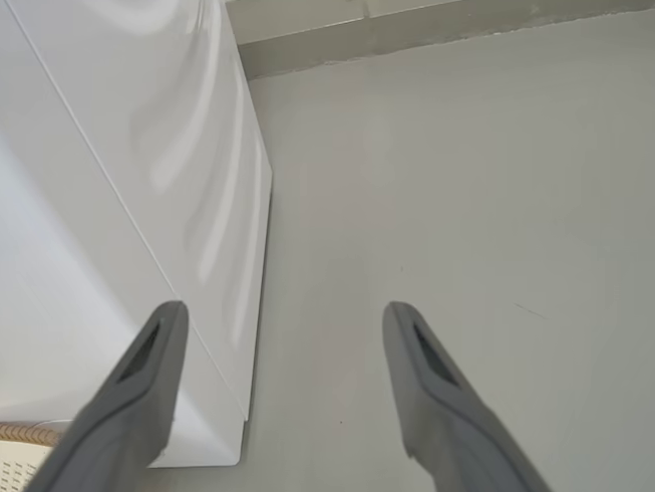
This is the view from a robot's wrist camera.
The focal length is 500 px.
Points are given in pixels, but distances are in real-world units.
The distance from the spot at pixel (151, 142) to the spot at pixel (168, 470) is 33.0 cm.
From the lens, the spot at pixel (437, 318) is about 56.1 cm away.
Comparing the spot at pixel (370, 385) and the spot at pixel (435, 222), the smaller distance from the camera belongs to the spot at pixel (370, 385).
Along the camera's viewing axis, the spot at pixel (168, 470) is 46.8 cm out.
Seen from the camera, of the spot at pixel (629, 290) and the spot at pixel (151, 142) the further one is the spot at pixel (629, 290).
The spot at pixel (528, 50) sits 95.2 cm from the camera.
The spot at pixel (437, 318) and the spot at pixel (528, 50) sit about 63.1 cm from each other.
